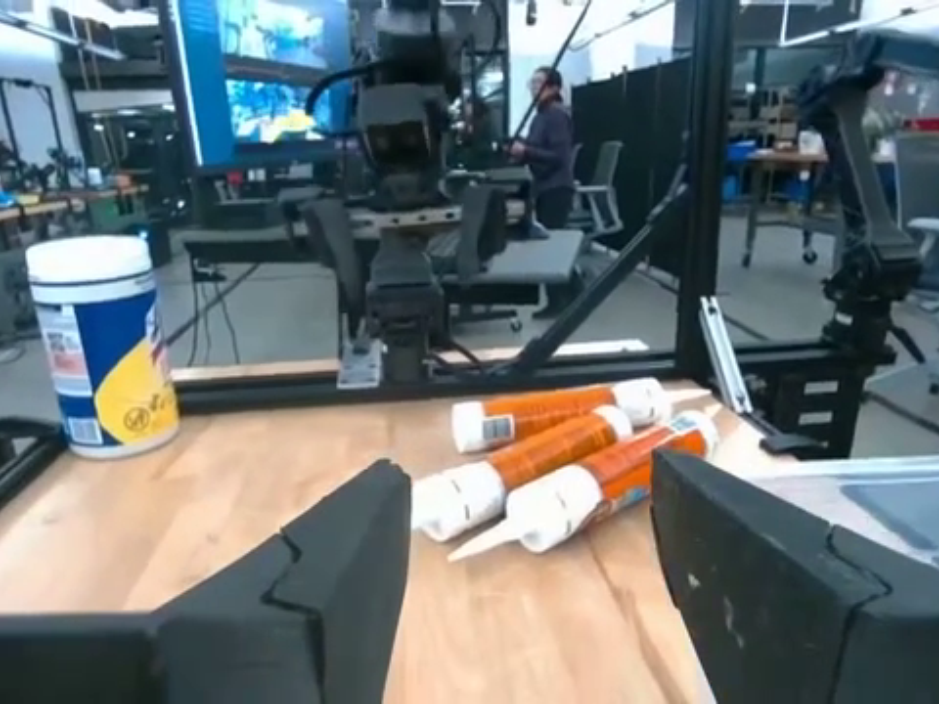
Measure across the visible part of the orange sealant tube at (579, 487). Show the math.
True size ≈ 4.5 cm
Endpoints: (569, 466), (595, 520)
Apparent size = √((595 - 569)² + (520 - 466)²) = 60 px
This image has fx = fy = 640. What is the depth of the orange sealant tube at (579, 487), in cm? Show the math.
Distance = focal length × true size / apparent size = 640 × 4.5 / 60 = 48.0 cm
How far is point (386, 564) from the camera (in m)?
0.085
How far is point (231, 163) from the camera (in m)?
1.245
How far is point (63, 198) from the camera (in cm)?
462.8
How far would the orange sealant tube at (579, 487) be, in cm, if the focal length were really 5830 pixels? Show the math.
Distance = focal length × true size / apparent size = 5830 × 4.5 / 60 = 437.2 cm
